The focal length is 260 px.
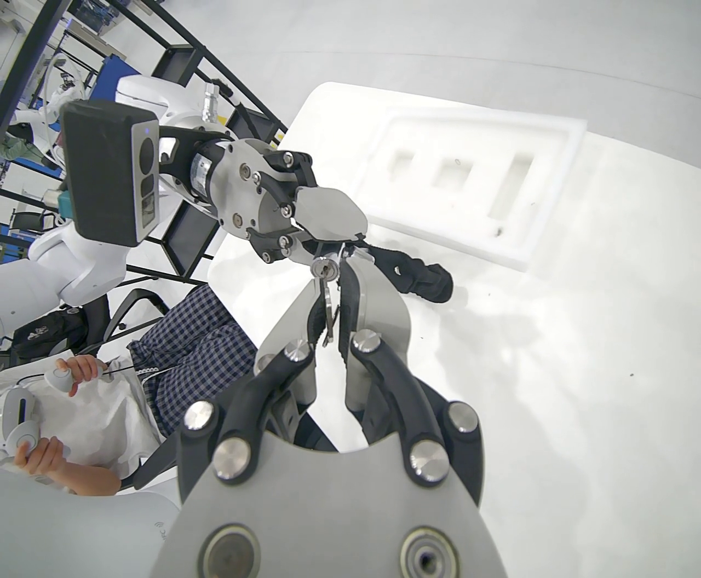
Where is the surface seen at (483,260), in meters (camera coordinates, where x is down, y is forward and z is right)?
(-0.024, 0.371, 0.209)

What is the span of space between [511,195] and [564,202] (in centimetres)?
7.1

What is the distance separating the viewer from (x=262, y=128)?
1058 mm

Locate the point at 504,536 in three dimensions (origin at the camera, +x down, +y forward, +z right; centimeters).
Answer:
(32.0, 28.5, 20.5)

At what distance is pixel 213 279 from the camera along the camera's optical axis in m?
0.69

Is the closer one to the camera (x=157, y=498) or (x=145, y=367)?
(x=157, y=498)

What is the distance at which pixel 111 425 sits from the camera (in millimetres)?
651

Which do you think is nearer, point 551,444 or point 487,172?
point 551,444

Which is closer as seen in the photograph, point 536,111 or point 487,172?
point 487,172

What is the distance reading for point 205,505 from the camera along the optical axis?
4.9 centimetres

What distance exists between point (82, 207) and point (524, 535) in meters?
0.52

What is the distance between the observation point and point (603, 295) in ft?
0.95

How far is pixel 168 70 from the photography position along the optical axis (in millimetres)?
861

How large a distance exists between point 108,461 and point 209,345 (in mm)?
421

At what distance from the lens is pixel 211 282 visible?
0.69m

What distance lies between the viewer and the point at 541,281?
0.33 meters

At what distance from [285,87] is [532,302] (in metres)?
2.05

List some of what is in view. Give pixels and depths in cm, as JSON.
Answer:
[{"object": "silver key", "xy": [328, 312], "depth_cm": 11.4}]
